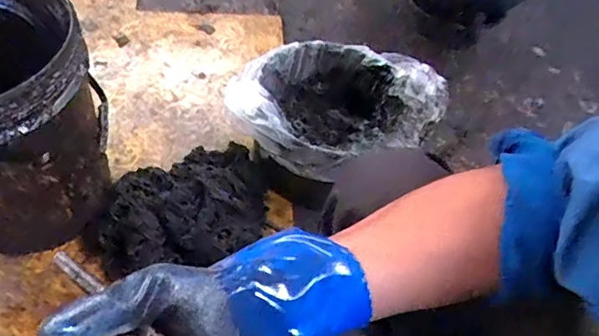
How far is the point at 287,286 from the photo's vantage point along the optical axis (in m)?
0.346

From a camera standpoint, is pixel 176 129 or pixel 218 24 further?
pixel 218 24

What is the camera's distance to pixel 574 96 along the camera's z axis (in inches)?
48.00

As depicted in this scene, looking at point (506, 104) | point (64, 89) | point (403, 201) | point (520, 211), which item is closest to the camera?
point (520, 211)

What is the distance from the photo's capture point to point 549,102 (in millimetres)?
1221

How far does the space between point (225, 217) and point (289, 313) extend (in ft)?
1.830

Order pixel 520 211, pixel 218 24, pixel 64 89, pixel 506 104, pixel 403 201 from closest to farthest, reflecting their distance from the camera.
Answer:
pixel 520 211
pixel 403 201
pixel 64 89
pixel 506 104
pixel 218 24

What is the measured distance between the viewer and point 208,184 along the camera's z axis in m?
0.903

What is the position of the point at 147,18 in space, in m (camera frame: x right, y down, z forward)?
(-0.393, -0.387, 1.338)

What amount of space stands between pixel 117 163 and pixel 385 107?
0.551 meters

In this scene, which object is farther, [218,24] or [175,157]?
[218,24]

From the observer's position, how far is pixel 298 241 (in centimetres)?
37.6

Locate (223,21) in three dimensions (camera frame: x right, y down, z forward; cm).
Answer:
(-20.6, -39.9, 140.5)

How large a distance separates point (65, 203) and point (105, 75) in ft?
1.481

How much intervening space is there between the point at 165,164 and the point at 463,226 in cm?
81.8

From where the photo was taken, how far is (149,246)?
2.888 ft

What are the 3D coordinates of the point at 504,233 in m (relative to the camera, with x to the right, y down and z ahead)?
(0.143, 0.046, 0.361)

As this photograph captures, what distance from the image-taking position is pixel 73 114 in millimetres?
778

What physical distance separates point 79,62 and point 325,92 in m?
0.530

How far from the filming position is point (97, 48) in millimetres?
1222

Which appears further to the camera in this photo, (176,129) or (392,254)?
(176,129)

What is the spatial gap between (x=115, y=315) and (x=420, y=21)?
1340 millimetres

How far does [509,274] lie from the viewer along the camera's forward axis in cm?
37.3
